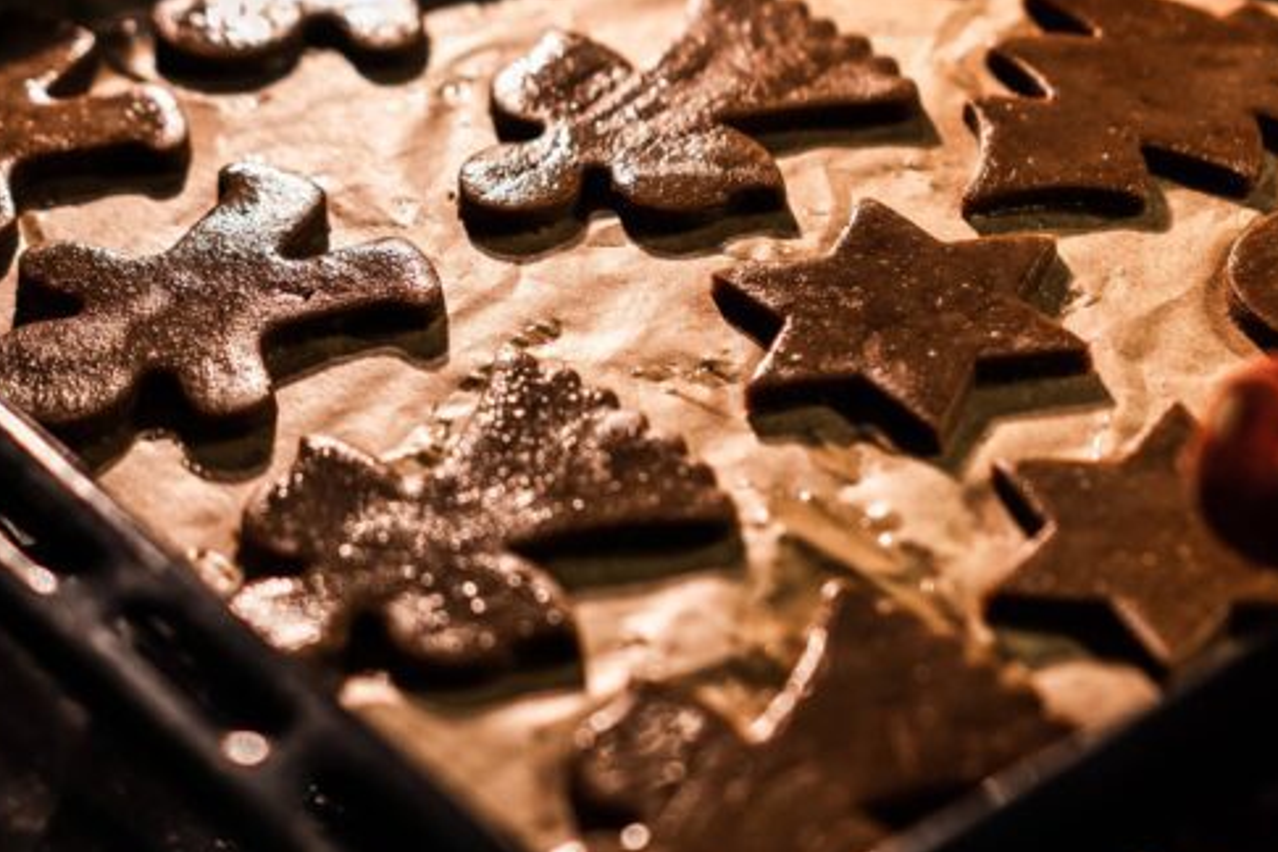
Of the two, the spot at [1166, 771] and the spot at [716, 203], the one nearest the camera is the spot at [1166, 771].
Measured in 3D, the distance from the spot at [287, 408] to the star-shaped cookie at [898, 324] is 0.11 m.
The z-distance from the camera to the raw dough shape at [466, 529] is 0.77 m.
